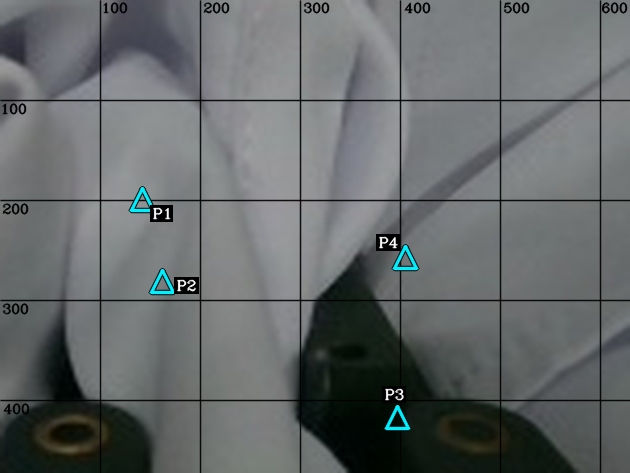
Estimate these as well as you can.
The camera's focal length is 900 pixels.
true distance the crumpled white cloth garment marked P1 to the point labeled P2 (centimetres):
1
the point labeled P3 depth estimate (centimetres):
8
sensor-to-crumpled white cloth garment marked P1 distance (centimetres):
9
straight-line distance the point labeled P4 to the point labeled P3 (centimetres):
4
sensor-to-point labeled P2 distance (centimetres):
8
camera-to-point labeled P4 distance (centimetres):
12
